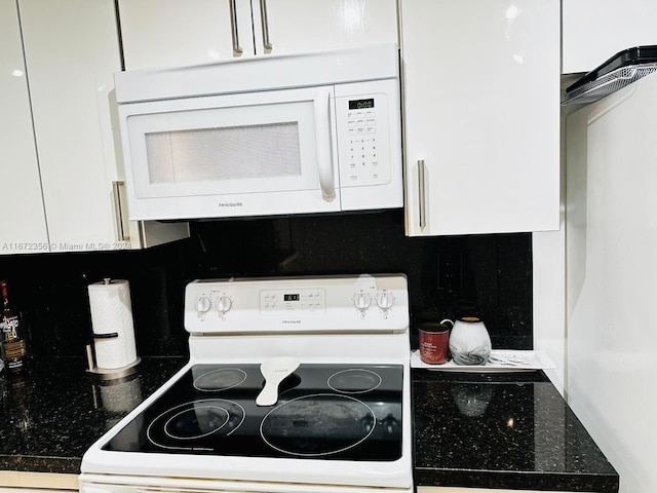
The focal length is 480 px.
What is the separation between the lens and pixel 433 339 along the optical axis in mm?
1453

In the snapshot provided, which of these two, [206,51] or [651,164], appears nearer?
[651,164]

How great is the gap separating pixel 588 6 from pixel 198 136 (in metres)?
1.00

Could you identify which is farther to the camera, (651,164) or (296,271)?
(296,271)

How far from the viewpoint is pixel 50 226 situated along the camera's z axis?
54.9 inches

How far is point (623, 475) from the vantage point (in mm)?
1044

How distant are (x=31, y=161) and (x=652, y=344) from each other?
1597 millimetres

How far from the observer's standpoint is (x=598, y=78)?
1060 millimetres

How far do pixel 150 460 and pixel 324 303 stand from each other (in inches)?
25.7

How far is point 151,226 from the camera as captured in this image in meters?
1.43

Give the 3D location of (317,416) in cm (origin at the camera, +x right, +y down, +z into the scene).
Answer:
(-3, 42, 119)

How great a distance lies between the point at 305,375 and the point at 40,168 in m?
0.97

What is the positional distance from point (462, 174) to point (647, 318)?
0.51 m

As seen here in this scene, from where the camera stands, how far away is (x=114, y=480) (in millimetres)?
1048

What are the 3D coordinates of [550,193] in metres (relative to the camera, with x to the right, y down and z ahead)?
(0.55, -0.13, 1.19)

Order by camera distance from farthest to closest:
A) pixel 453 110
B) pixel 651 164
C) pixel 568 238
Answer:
pixel 568 238 > pixel 453 110 > pixel 651 164

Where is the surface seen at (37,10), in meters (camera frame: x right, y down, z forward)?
(-0.80, -0.65, 1.32)

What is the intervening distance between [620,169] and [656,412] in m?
0.50

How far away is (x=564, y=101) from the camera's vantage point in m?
1.30

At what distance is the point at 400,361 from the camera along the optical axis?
1.47 meters

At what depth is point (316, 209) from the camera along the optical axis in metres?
1.22

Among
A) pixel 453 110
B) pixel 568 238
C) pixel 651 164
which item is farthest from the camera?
pixel 568 238

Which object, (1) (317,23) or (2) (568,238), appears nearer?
(1) (317,23)
